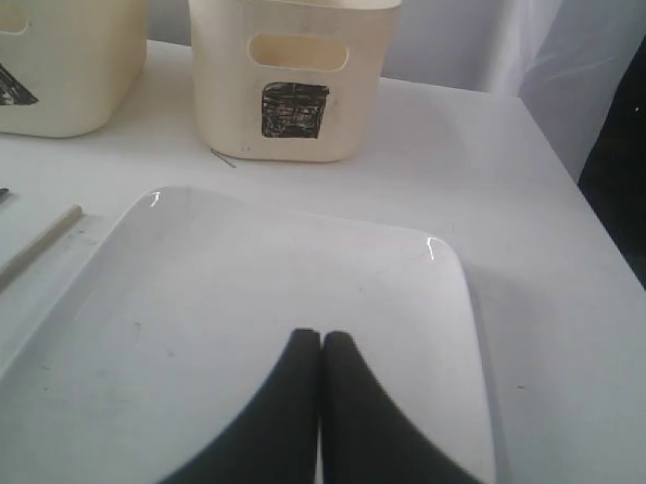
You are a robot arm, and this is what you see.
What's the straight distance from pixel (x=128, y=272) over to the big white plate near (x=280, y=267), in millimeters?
101 millimeters
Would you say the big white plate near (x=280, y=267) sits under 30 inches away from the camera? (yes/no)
yes
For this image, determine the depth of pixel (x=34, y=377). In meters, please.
0.283 meters
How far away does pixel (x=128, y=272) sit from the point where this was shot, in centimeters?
35.0 centimeters
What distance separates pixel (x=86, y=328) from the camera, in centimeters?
31.2 centimeters
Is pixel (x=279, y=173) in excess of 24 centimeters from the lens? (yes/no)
yes
